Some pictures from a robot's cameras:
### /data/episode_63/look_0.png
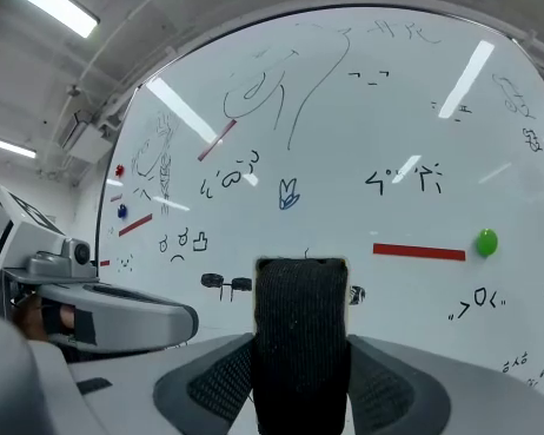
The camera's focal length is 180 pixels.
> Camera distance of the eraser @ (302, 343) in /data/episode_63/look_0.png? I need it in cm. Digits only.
7.8
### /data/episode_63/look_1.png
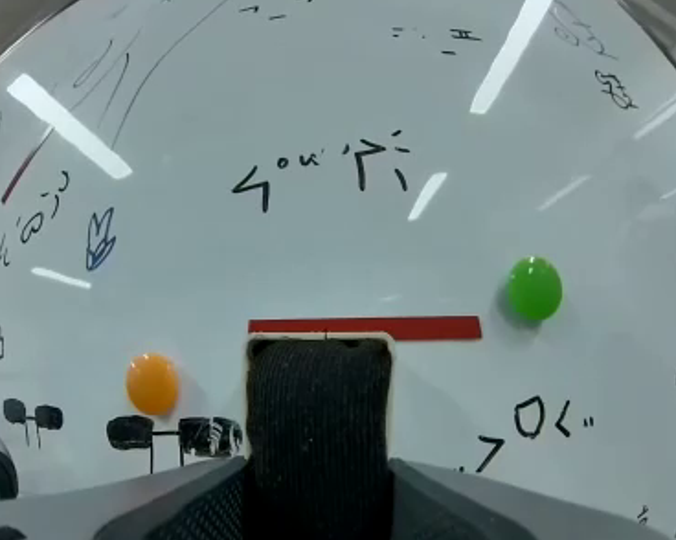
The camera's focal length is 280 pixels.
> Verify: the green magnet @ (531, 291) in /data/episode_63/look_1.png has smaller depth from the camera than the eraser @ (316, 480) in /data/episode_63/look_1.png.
No
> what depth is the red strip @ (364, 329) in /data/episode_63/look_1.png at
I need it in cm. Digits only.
11.9
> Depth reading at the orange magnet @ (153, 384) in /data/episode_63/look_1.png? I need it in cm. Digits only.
10.3
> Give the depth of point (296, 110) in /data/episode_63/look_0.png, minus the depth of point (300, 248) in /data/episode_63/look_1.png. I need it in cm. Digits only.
10.4
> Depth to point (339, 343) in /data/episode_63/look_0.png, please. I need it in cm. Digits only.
7.6
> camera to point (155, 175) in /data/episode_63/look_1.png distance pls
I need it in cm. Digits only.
14.2
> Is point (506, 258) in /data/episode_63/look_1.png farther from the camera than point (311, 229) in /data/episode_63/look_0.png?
No
